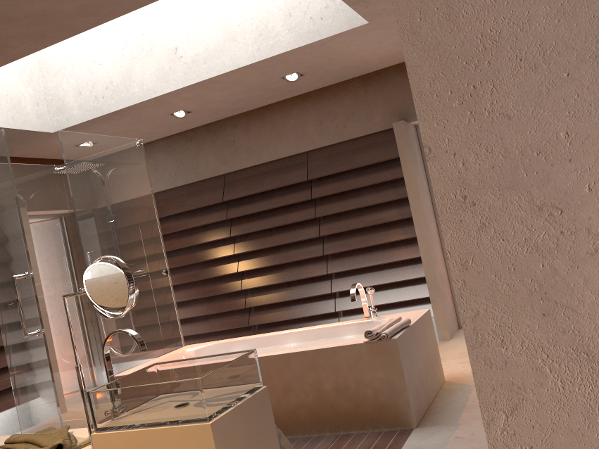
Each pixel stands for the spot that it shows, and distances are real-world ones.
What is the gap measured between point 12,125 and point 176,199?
2.11m

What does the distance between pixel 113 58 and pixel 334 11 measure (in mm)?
1940

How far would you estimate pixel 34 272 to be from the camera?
16.2 ft

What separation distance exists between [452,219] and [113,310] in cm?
117

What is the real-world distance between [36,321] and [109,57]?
234 cm

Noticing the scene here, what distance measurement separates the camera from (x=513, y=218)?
37.7 inches

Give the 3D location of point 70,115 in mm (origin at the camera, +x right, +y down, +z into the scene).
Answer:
(-1956, -936, 5368)

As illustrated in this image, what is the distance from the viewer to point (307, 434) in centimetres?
364

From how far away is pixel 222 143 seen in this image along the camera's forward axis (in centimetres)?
659

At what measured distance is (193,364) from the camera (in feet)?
6.93

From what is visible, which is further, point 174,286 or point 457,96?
point 174,286

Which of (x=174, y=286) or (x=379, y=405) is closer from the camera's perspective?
(x=379, y=405)

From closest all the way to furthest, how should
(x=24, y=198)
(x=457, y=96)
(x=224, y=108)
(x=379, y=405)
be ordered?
1. (x=457, y=96)
2. (x=379, y=405)
3. (x=24, y=198)
4. (x=224, y=108)

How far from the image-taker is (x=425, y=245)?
5552mm

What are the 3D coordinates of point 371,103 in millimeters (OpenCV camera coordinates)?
(689, -1147, 5929)

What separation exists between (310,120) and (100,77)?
6.63ft

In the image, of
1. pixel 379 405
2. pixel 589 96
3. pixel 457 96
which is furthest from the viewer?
pixel 379 405

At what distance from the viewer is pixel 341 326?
14.4ft

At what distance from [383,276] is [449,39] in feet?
16.6

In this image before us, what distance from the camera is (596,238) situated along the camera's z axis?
91cm

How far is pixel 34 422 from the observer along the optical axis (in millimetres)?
4263

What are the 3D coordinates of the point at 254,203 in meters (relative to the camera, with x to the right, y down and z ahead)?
(-0.46, -0.22, 6.45)

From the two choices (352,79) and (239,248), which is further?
(239,248)
